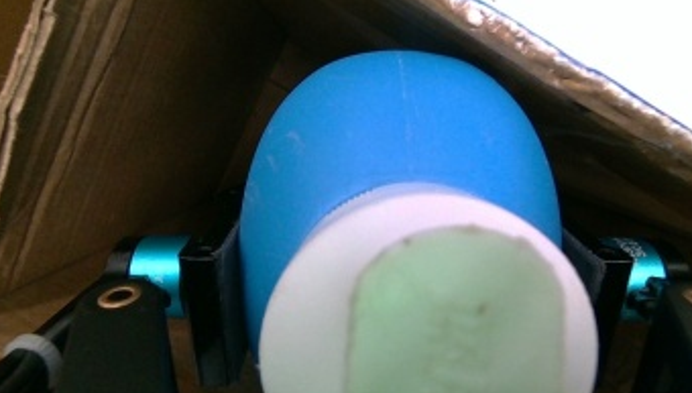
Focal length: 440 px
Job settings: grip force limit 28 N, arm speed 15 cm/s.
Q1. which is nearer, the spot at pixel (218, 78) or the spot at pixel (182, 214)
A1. The spot at pixel (218, 78)

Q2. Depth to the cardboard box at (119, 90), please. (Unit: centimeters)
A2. 9.8 centimetres

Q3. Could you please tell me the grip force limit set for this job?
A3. 28 N

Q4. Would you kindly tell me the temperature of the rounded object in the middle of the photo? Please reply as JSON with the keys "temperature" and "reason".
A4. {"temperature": null, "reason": "I can't tell the temperature of the object from a photo."}

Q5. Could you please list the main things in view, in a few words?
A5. Blue and white rounded object, cardboard, gripper jaws

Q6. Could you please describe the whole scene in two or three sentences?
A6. A rounded blue object with a white round end, which has a pale green patch on it, sits between the two black jaws of a gripper. Brown cardboard walls with rough edges surround it, and a bright white area shows in the top right corner.

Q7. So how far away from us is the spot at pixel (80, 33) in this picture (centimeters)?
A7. 7.8 centimetres

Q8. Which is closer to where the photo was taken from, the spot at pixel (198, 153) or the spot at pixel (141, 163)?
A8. The spot at pixel (141, 163)

